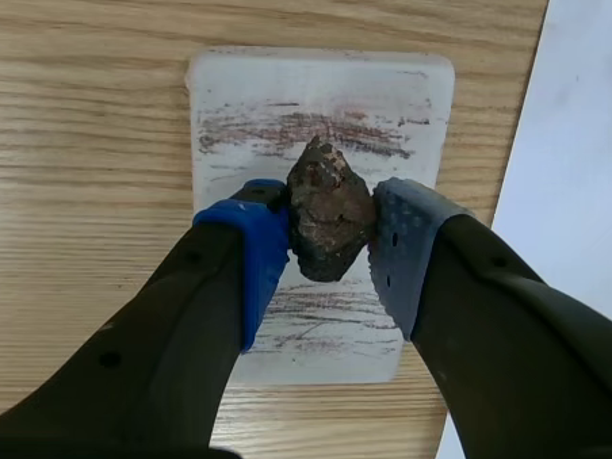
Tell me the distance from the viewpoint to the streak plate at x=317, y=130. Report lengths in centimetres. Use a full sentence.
The range from the camera to the streak plate at x=317, y=130 is 12.6 centimetres.

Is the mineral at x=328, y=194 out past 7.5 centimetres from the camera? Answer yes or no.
Yes.

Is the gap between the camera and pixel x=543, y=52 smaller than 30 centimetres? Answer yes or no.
Yes.

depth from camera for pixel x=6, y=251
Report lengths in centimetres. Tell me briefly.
The depth at pixel x=6, y=251 is 14.6 centimetres.

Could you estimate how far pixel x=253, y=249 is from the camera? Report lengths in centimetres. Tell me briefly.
Pixel x=253, y=249 has a depth from the camera of 11.9 centimetres.

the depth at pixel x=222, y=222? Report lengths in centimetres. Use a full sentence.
In this image, the depth of pixel x=222, y=222 is roughly 11.6 centimetres.

